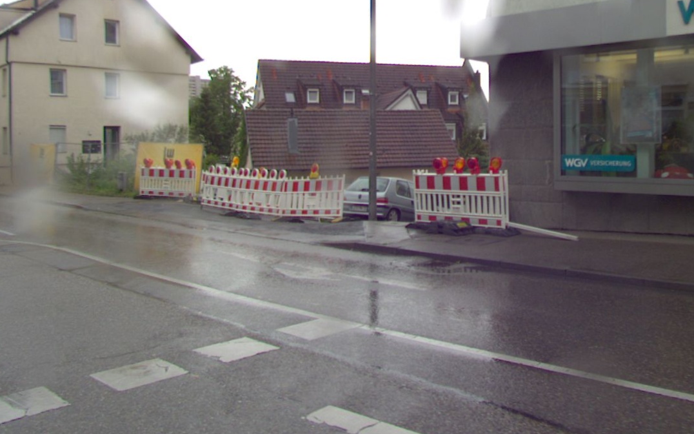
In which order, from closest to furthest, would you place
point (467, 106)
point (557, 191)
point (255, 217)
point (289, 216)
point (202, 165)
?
point (557, 191) → point (289, 216) → point (255, 217) → point (202, 165) → point (467, 106)

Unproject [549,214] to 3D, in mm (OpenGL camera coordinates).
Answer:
(3619, 48, -11263)

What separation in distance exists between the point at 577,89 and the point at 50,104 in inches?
1212

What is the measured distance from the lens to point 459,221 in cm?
1178

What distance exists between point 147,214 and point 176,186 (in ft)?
4.61

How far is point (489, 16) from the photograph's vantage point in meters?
12.3

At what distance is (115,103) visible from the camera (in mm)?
36623

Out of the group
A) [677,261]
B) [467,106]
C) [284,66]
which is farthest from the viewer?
[284,66]

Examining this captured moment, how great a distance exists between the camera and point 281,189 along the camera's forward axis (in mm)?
16690

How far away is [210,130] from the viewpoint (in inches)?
3181

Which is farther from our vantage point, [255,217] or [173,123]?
[173,123]

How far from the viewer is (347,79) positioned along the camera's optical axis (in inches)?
2034

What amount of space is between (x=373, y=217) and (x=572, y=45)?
7223 millimetres

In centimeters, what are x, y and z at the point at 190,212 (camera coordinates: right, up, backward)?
(-453, 15, -1929)

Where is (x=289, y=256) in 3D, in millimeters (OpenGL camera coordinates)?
(-1411, -921, -16471)

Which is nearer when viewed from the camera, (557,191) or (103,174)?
(557,191)

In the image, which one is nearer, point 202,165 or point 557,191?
point 557,191

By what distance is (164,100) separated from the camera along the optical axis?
1514 inches

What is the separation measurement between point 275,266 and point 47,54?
23751 mm

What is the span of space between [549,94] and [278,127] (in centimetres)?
2387

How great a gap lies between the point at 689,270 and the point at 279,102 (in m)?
41.1

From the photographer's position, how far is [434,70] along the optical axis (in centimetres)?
5467

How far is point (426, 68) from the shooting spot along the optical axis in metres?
54.6
